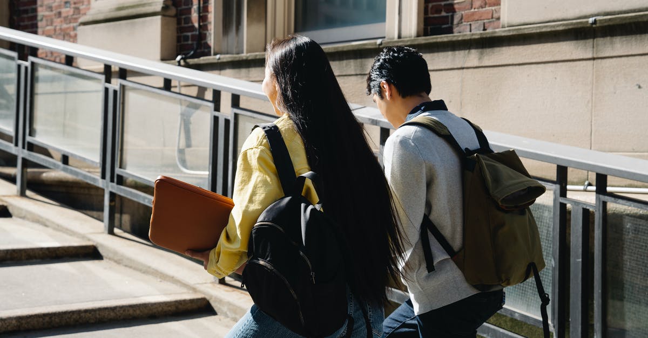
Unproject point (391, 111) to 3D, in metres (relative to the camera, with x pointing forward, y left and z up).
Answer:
(2.37, -0.23, 0.20)

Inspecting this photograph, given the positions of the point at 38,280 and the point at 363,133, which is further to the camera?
the point at 38,280

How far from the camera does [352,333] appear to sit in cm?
189

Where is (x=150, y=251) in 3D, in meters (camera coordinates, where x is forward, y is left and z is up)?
(4.84, 1.21, -0.58)

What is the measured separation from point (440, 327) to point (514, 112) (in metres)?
3.03

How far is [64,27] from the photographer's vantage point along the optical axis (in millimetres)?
8914

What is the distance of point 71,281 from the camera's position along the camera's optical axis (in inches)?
166

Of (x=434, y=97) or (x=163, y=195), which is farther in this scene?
(x=434, y=97)

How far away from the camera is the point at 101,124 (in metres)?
5.29

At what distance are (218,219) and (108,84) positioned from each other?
12.0 feet

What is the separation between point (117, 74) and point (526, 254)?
6.65m

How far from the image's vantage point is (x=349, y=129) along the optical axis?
1915 mm

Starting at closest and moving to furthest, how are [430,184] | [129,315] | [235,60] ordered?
[430,184] < [129,315] < [235,60]

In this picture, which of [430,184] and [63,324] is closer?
[430,184]

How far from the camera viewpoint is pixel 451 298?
2158mm

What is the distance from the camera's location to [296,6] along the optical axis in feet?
23.7

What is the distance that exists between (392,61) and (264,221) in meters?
0.87

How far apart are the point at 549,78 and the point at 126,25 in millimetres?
4921

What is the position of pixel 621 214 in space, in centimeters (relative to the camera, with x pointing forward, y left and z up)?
(285, -123, -19)

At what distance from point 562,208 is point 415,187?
1.19 metres

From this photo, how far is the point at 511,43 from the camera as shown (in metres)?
4.89

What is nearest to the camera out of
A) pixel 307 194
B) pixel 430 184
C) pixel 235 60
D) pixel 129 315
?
pixel 307 194

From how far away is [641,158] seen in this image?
4.29m
